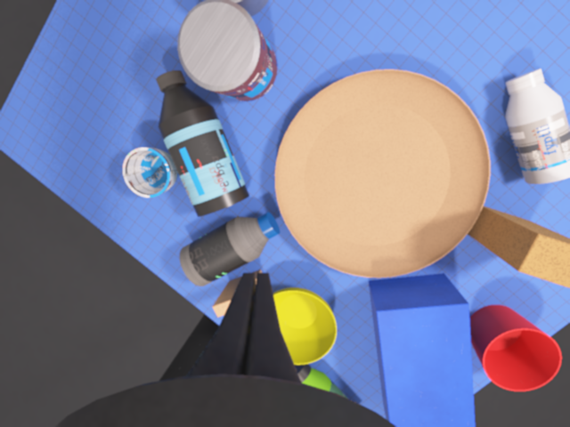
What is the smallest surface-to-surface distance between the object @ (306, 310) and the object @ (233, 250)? roughly 4.9 centimetres
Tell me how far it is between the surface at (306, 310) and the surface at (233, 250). roughly 14.2 centimetres
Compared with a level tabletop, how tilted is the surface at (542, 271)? roughly 0°
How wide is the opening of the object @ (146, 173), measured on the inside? roughly 5.2 centimetres
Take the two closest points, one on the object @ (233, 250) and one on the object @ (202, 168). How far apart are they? roughly 1.9 centimetres
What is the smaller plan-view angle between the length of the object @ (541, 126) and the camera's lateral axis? roughly 66°
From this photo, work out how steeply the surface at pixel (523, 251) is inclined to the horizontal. roughly 89°
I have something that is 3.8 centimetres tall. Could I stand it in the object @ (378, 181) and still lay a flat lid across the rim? no
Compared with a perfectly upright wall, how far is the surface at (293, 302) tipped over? roughly 90°
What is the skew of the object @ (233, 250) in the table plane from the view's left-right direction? roughly 31°
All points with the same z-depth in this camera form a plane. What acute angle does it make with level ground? roughly 16°
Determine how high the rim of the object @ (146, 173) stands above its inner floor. roughly 4.4 centimetres
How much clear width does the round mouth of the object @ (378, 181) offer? roughly 23.2 centimetres
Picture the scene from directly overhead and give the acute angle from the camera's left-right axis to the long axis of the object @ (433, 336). roughly 80°
